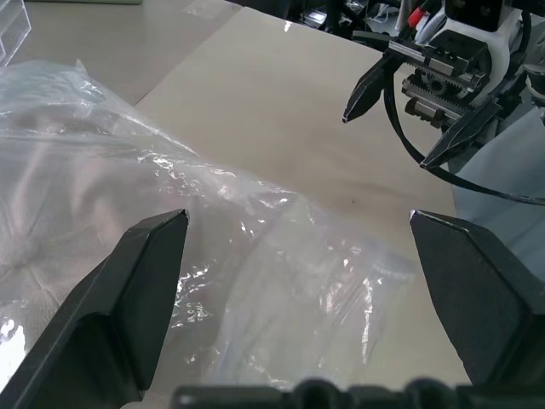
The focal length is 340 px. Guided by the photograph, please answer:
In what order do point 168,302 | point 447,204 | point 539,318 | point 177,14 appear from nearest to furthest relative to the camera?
point 539,318 < point 168,302 < point 447,204 < point 177,14

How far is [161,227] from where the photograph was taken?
3.18 inches

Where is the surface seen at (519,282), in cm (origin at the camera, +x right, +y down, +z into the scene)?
(4.7, 1.5, 6.3)

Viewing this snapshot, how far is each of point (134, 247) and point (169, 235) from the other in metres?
0.014

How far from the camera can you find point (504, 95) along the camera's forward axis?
224 millimetres

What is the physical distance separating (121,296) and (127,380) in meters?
0.019

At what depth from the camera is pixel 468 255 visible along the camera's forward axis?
74mm

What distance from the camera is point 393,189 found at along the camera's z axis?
13.88 inches

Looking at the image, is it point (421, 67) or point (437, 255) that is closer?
point (437, 255)

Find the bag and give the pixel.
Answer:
[111,179]

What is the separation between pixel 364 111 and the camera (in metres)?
0.247

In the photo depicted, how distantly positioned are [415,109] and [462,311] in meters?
0.216

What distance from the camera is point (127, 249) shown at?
0.233ft

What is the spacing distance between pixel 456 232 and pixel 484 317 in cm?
2.0

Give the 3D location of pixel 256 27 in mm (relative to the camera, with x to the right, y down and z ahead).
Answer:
(-26, -292, 546)

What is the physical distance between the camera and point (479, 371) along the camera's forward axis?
70mm

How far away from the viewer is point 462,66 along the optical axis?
0.214 meters

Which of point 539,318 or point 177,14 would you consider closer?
point 539,318
